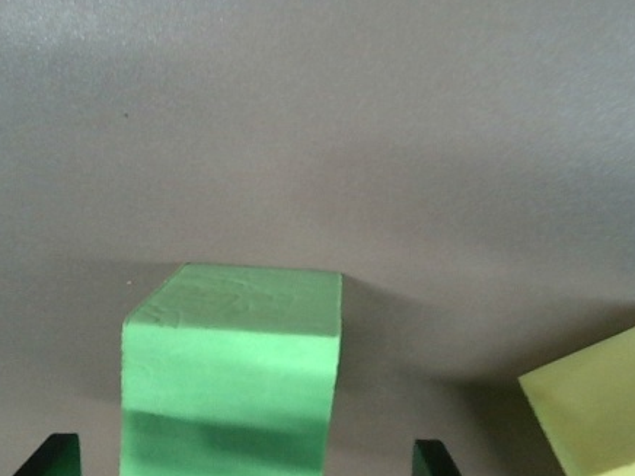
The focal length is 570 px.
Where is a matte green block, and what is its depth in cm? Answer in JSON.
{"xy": [230, 393], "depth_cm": 15.2}
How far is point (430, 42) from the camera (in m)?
0.180
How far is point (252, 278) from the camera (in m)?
0.194
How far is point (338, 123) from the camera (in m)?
0.189
